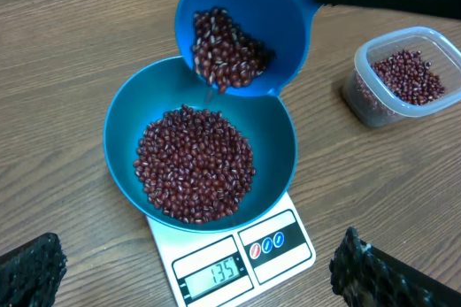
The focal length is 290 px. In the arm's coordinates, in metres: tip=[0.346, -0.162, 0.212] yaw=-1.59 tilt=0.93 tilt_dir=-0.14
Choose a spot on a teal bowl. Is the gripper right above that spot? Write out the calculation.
Teal bowl: pixel (119, 140)
Spot straight below the gripper: (170, 275)
Error right in the picture ≈ -0.056 m
Error up in the picture ≈ 0.111 m
Picture right, in the arm's axes = (cos(yaw), sin(yaw)) = (cos(-1.59), sin(-1.59)) = (-0.019, -1.000)
Picture up, in the arm's axes = (-sin(yaw), cos(yaw)) = (1.000, -0.019)
Move = error right × picture right + error up × picture up = -0.056 × (-0.019, -1.000) + 0.111 × (1.000, -0.019) = (0.112, 0.054) m
New position = tip + move = (0.346, -0.162) + (0.112, 0.054) = (0.458, -0.108) m
Distance to move = √(0.112² + 0.054²) = 0.124 m
Lined up (within 0.02 m)? 0.124 ≥ 0.02, so no
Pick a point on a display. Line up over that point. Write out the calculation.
Display: pixel (217, 272)
Spot straight below the gripper: (170, 275)
Error right in the picture ≈ 0.045 m
Error up in the picture ≈ 0.004 m
Picture right, in the arm's axes = (cos(yaw), sin(yaw)) = (cos(-1.59), sin(-1.59)) = (-0.019, -1.000)
Picture up, in the arm's axes = (-sin(yaw), cos(yaw)) = (1.000, -0.019)
Move = error right × picture right + error up × picture up = 0.045 × (-0.019, -1.000) + 0.004 × (1.000, -0.019) = (0.003, -0.045) m
New position = tip + move = (0.346, -0.162) + (0.003, -0.045) = (0.349, -0.207) m
Distance to move = √(0.003² + (-0.045)²) = 0.045 m
Lined up already (within 0.02 m)? 0.045 ≥ 0.02, so no
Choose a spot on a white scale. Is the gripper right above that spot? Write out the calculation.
White scale: pixel (275, 241)
Spot straight below the gripper: (170, 275)
Error right in the picture ≈ 0.107 m
Error up in the picture ≈ 0.035 m
Picture right, in the arm's axes = (cos(yaw), sin(yaw)) = (cos(-1.59), sin(-1.59)) = (-0.019, -1.000)
Picture up, in the arm's axes = (-sin(yaw), cos(yaw)) = (1.000, -0.019)
Move = error right × picture right + error up × picture up = 0.107 × (-0.019, -1.000) + 0.035 × (1.000, -0.019) = (0.033, -0.108) m
New position = tip + move = (0.346, -0.162) + (0.033, -0.108) = (0.379, -0.270) m
Distance to move = √(0.033² + (-0.108)²) = 0.113 m
Lined up (within 0.02 m)? 0.113 ≥ 0.02, so no
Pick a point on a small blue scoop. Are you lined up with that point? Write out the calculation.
Small blue scoop: pixel (281, 33)
Spot straight below the gripper: (170, 275)
Error right in the picture ≈ 0.053 m
Error up in the picture ≈ 0.135 m
Picture right, in the arm's axes = (cos(yaw), sin(yaw)) = (cos(-1.59), sin(-1.59)) = (-0.019, -1.000)
Picture up, in the arm's axes = (-sin(yaw), cos(yaw)) = (1.000, -0.019)
Move = error right × picture right + error up × picture up = 0.053 × (-0.019, -1.000) + 0.135 × (1.000, -0.019) = (0.134, -0.056) m
New position = tip + move = (0.346, -0.162) + (0.134, -0.056) = (0.480, -0.218) m
Distance to move = √(0.134² + (-0.056)²) = 0.145 m
Lined up (within 0.02 m)? 0.145 ≥ 0.02, so no
